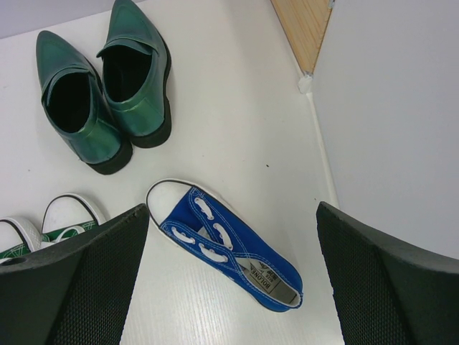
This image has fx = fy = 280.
Distance from the fingertips to the shoe @ (195, 218): 23.9 cm.
